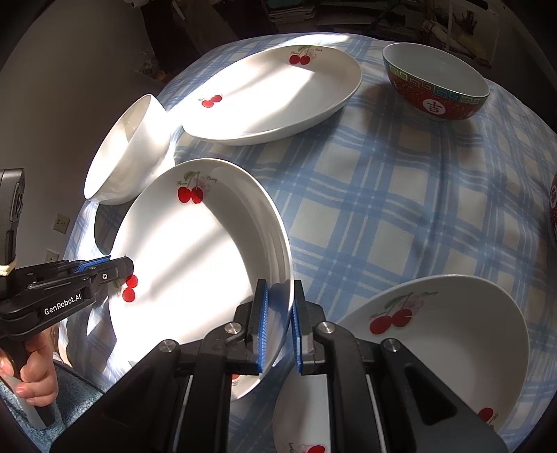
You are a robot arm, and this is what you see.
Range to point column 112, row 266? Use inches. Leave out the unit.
5.8

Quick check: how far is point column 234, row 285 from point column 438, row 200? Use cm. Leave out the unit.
16.0

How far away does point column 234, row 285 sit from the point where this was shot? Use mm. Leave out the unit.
144

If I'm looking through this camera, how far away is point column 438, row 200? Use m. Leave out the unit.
0.123

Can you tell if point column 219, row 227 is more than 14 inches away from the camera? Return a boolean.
False

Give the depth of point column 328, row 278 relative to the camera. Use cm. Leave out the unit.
13.4

